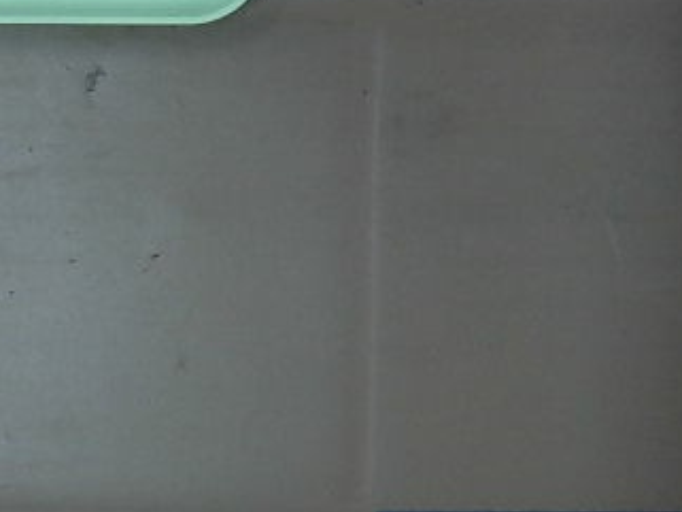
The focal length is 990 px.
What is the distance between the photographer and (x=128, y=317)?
445 mm

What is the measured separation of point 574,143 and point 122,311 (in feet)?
0.700

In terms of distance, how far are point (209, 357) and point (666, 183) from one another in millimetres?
218

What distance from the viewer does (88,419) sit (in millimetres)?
457

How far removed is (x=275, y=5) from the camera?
41.0cm

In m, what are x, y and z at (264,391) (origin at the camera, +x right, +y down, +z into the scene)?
(-0.035, 0.062, 0.455)

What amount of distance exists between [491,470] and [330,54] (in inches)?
8.14

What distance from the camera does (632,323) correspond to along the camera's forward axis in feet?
1.472

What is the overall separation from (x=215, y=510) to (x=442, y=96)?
0.721 feet

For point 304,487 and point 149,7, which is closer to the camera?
point 149,7

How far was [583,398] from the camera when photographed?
458mm

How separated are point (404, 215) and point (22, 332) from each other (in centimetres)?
17.9

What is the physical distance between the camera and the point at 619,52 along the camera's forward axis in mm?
417

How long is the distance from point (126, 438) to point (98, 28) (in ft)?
0.611

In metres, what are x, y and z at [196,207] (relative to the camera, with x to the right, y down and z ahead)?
(-0.063, -0.021, 0.432)

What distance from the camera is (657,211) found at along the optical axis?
43.5 centimetres

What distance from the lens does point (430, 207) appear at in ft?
1.422

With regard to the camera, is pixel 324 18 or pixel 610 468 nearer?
pixel 324 18

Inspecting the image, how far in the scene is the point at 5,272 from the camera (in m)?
0.438

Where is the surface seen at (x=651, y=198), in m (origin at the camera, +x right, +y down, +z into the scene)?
(0.137, -0.025, 0.434)

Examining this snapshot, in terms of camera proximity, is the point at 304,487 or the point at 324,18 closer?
the point at 324,18
